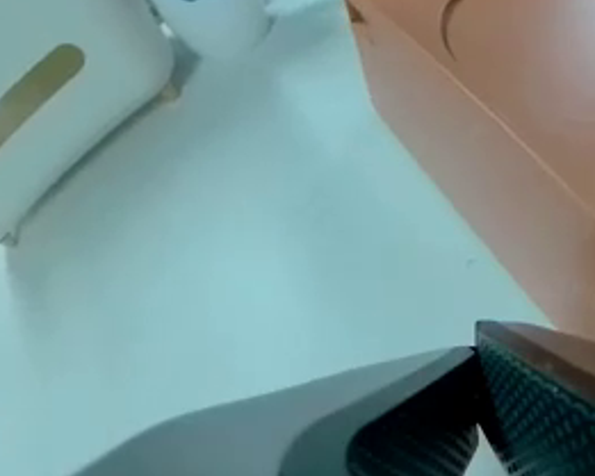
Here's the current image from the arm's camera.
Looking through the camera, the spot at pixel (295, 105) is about 20 cm away.
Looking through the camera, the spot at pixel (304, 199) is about 17 cm away.
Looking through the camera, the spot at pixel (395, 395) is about 8 cm away.
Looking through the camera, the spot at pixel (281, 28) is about 24 cm away.
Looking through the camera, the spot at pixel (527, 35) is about 8 cm away.
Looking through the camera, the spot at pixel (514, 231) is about 10 cm away.
